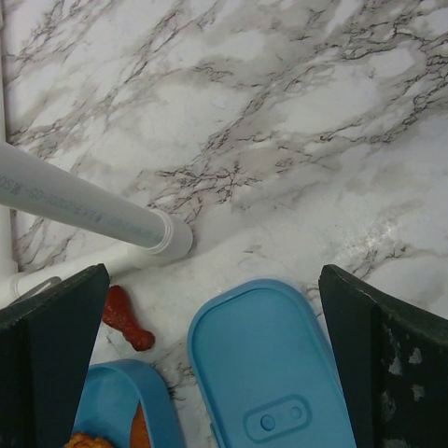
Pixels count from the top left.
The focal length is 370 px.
1. Along the viewing direction, how far away is the blue lid seen at (263, 363)? Use cm. Format: JSON
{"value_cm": 26.1}
2. In order to align with the red sausage, should the arm translate left or right? Format: JSON
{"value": "left"}
3. Looking at this photo, what's the depth of the red sausage? Use cm. Format: JSON
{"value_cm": 29.5}
